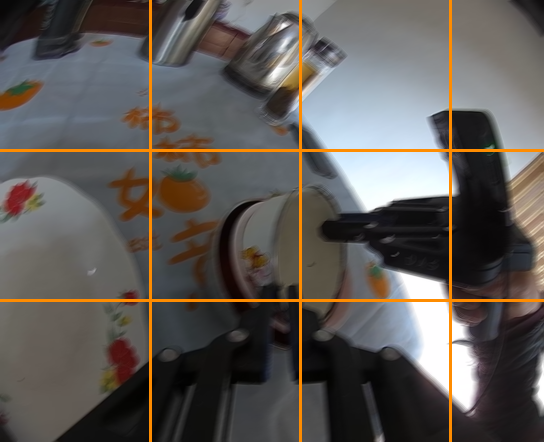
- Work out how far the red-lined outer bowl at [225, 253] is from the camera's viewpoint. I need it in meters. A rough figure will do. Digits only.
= 0.13
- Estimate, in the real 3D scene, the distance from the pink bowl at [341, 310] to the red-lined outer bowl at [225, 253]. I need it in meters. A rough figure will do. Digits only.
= 0.11
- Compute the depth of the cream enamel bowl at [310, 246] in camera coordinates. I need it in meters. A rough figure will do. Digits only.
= 0.18
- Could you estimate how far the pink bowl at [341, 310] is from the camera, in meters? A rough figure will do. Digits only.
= 0.17
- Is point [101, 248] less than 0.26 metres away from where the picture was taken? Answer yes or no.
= yes
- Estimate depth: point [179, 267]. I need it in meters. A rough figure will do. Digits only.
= 0.17
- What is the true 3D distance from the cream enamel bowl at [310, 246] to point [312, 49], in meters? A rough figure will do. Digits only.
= 0.40
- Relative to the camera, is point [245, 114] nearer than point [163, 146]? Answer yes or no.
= no
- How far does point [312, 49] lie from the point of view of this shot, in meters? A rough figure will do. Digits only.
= 0.33
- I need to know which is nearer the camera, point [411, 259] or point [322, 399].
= point [411, 259]
